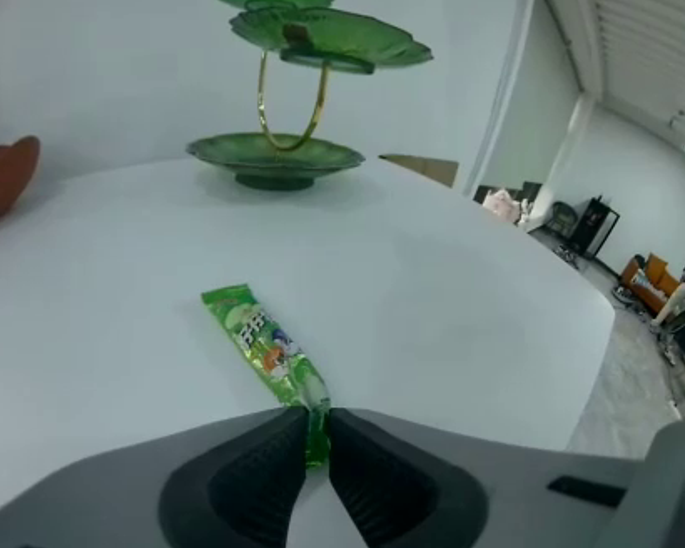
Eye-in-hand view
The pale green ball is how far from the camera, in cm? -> This image doesn't seem to have a pale green ball in it.
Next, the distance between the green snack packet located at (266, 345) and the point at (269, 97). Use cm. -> The distance is about 65.9 centimeters.
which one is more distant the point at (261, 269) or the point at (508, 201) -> The point at (508, 201), I'd say.
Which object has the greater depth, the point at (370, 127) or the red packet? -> This photo doesn't show any red packet.
